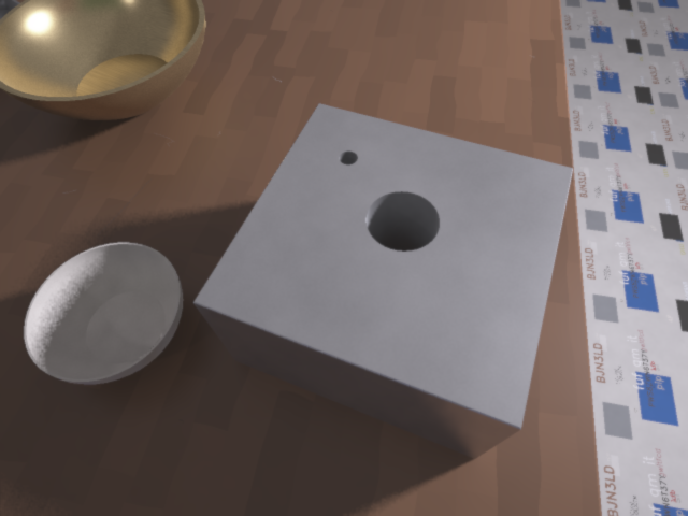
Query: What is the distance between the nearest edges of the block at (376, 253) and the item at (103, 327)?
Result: Approximately 2.9 cm
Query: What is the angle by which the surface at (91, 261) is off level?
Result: Approximately 74°
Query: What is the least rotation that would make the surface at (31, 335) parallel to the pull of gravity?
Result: Approximately 9°
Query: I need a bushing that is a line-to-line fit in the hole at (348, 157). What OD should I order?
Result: Approximately 1.0 cm
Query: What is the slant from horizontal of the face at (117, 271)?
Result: Approximately 50°
